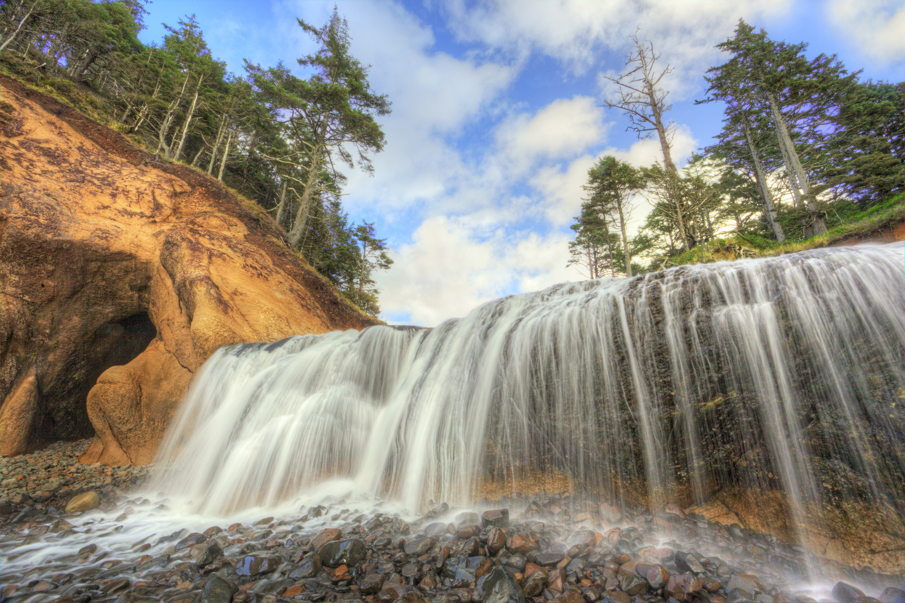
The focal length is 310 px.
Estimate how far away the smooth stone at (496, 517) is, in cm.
310.5
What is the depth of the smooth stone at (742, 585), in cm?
220.7
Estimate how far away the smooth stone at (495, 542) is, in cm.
266.0
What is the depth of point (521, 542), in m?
2.635
